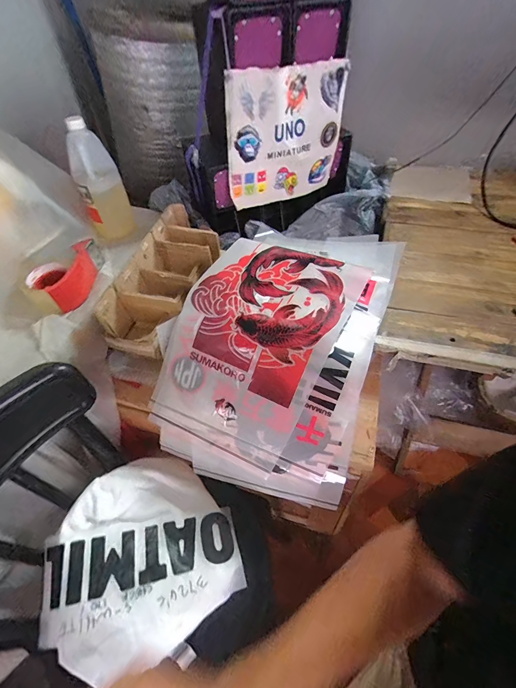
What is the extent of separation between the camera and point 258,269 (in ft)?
1.96

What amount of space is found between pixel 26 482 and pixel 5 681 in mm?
297

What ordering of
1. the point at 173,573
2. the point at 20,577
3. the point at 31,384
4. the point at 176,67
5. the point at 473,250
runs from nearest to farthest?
the point at 31,384, the point at 173,573, the point at 20,577, the point at 473,250, the point at 176,67

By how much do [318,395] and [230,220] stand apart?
531mm

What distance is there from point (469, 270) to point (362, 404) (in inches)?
15.14

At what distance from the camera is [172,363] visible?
0.58m

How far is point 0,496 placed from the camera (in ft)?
1.74

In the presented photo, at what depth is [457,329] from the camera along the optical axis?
58.3 cm

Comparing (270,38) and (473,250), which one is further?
(473,250)

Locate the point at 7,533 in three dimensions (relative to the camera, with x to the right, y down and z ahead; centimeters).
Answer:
(-41.3, 31.2, 53.2)

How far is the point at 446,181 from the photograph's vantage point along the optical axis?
0.92 metres

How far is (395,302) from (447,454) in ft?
2.28

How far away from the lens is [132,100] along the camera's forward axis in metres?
0.85

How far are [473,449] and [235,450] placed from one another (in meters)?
0.81

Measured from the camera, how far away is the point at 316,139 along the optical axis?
744 mm

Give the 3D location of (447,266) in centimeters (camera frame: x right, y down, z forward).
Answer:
(40.6, -16.5, 69.2)

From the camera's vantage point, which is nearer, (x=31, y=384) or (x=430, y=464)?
(x=31, y=384)

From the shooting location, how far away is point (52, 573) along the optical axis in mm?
512

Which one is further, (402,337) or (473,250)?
(473,250)

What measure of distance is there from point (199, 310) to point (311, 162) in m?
0.50

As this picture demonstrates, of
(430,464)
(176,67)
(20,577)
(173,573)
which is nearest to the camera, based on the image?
(173,573)

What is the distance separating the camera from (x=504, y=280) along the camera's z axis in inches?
25.87

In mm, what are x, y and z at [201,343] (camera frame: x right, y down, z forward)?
(-97, -1, 560)
